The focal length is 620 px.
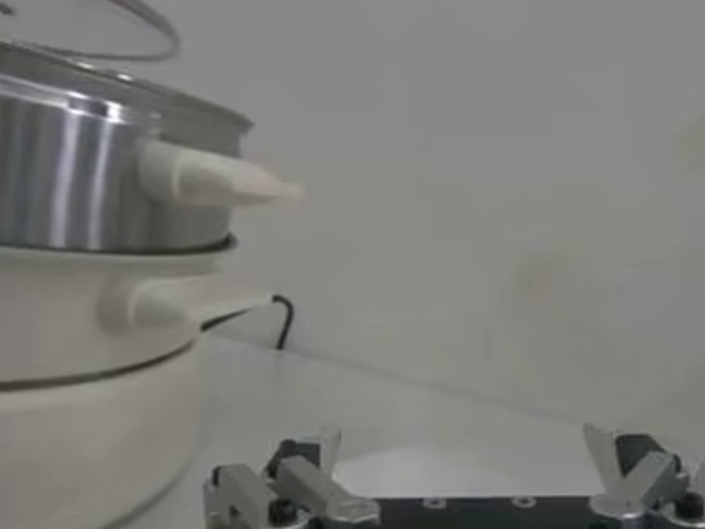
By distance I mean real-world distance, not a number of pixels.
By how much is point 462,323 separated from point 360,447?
0.620 ft

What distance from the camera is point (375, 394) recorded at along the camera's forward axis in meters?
0.565

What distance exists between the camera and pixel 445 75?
1.913 ft

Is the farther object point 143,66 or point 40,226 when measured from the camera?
point 143,66

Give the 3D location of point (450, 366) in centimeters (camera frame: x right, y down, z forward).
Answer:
(9.8, 10.1, 60.7)

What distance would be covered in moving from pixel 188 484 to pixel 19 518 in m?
0.118

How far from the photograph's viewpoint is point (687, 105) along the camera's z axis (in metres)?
0.544

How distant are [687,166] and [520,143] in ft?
0.519

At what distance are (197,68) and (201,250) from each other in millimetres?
372

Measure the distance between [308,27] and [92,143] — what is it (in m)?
0.399

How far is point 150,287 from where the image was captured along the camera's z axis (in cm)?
27.4

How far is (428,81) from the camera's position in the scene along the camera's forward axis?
0.587 m

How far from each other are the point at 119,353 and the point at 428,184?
0.370 m

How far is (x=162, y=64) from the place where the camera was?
64.3 cm

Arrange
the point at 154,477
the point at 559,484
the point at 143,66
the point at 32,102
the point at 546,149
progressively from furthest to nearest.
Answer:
1. the point at 143,66
2. the point at 546,149
3. the point at 559,484
4. the point at 154,477
5. the point at 32,102

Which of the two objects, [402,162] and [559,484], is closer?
[559,484]

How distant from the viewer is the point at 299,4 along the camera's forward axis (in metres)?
0.617

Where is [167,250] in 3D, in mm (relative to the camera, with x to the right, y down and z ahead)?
(-84, -6, 301)

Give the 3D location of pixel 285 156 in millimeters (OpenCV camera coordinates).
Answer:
(-62, -103, 619)

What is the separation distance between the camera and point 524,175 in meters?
0.577

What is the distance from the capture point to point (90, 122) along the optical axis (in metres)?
0.264

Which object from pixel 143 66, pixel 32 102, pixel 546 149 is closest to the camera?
pixel 32 102
